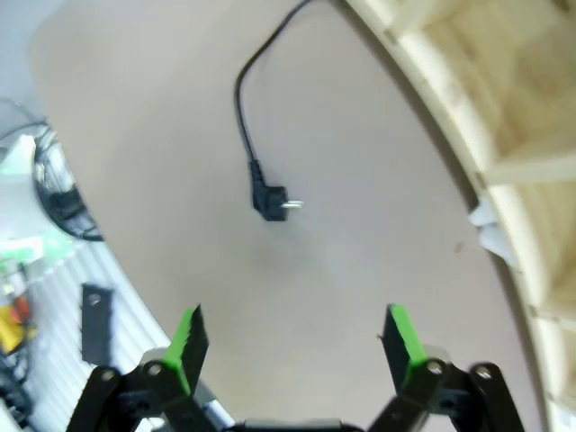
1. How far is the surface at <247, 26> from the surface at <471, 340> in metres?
Around 0.506 meters
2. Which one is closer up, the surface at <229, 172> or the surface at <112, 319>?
The surface at <229, 172>
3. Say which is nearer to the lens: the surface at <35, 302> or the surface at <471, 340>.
The surface at <471, 340>
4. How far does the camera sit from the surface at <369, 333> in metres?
Around 0.369 meters
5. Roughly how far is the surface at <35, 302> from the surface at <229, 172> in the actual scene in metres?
Around 0.469 meters
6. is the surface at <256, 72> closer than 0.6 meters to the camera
Yep
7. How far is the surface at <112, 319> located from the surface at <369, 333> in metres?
Around 0.410 meters
